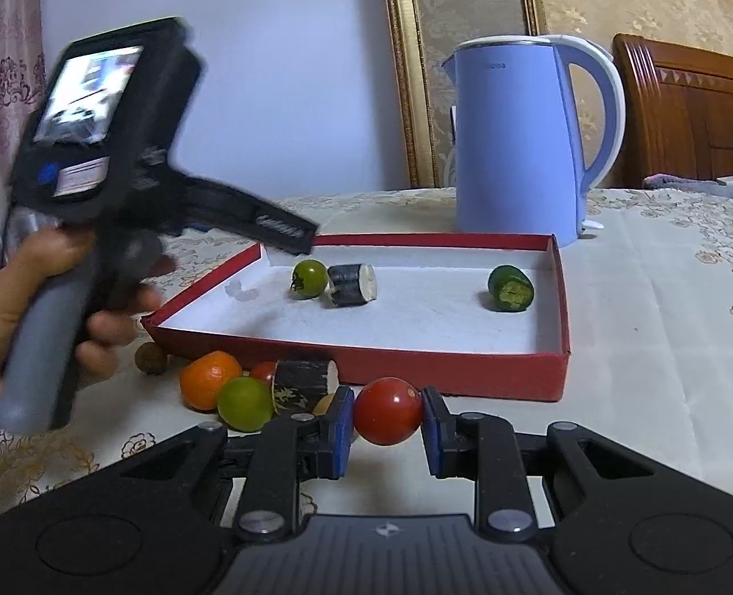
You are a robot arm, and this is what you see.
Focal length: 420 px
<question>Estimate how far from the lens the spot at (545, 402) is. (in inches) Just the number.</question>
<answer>8.8</answer>
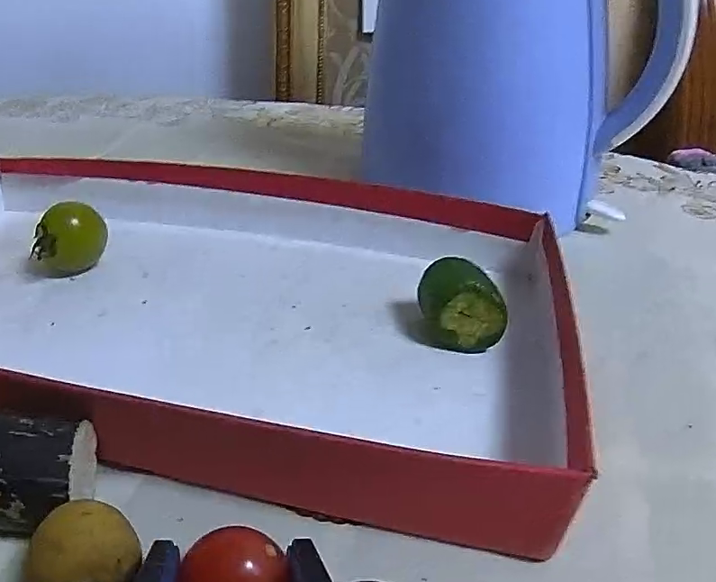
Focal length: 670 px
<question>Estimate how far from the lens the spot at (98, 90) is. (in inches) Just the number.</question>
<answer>41.9</answer>
